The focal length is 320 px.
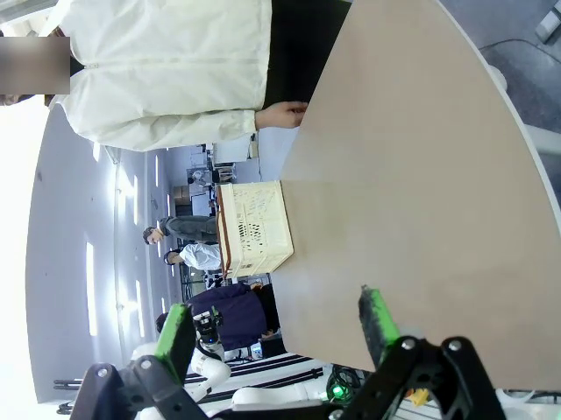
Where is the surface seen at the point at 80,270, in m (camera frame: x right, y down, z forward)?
(-1.773, 0.486, 2.376)

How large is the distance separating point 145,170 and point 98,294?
5.238 ft

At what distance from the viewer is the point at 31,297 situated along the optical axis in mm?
1778

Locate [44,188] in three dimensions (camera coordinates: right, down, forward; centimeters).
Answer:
(-194.1, -22.6, 207.7)

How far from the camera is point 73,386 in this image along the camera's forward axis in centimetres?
190.6

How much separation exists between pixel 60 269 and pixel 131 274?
3.180 ft

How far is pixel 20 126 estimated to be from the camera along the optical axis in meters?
1.78

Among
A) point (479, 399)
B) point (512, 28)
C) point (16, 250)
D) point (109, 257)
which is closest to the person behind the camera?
point (479, 399)

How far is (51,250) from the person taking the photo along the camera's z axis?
2.08 meters

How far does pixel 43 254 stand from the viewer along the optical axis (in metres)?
1.99

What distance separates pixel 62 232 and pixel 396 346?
2858mm

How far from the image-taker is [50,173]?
84.73 inches

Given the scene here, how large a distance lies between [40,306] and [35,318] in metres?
0.11

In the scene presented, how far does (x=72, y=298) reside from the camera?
2221 mm

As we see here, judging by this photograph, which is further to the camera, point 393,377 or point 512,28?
point 512,28

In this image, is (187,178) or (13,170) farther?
(187,178)

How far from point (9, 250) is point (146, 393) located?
7.893 ft

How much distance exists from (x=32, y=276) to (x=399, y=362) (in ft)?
8.61

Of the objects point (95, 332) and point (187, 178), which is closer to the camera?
point (95, 332)

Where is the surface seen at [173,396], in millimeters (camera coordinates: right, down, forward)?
(-35, 59, 86)

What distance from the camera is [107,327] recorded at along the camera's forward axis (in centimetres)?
255.7

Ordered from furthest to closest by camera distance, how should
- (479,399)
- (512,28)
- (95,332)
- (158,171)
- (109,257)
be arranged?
(158,171) → (109,257) → (95,332) → (512,28) → (479,399)

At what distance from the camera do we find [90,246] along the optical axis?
8.440ft
